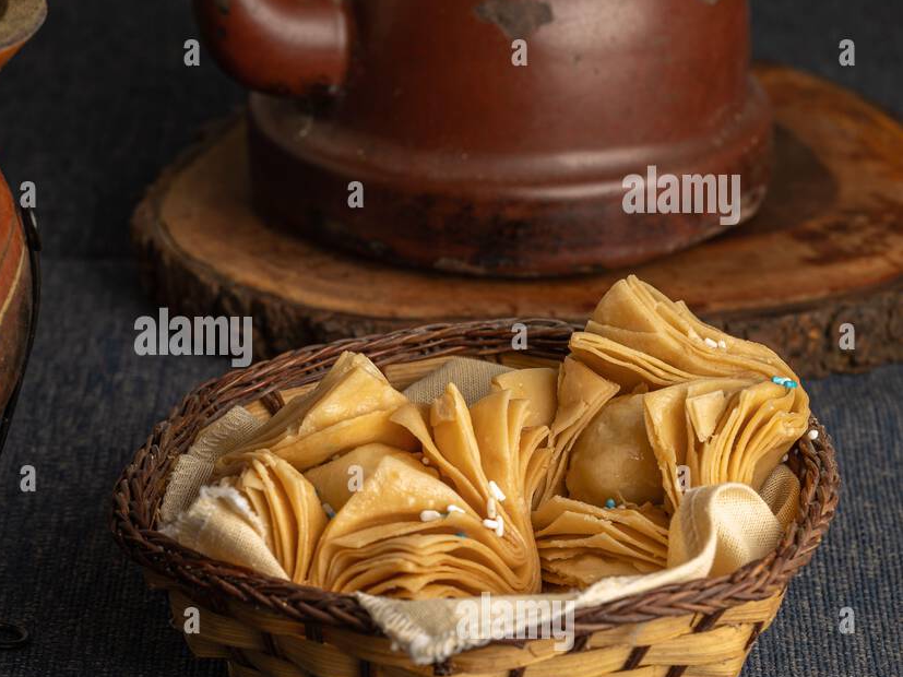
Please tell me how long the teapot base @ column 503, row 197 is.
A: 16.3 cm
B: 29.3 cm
A
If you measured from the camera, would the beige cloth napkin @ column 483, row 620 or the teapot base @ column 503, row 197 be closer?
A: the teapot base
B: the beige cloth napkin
B
